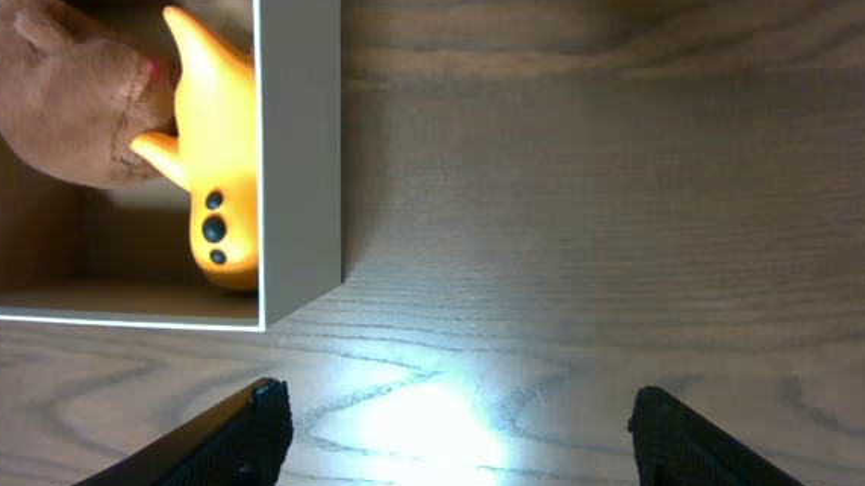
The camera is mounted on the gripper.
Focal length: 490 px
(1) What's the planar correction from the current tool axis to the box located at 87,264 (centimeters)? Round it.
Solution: 26 centimetres left; 8 centimetres down.
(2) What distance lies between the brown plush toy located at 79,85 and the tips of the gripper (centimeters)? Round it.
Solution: 26 centimetres.
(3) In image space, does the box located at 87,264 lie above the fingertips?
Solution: Yes.
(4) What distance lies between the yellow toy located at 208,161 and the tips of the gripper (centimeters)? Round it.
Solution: 22 centimetres.
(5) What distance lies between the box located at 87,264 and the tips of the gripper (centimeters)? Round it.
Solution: 35 centimetres.
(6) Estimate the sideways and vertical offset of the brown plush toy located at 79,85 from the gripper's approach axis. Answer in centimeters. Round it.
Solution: 19 centimetres left; 4 centimetres up.
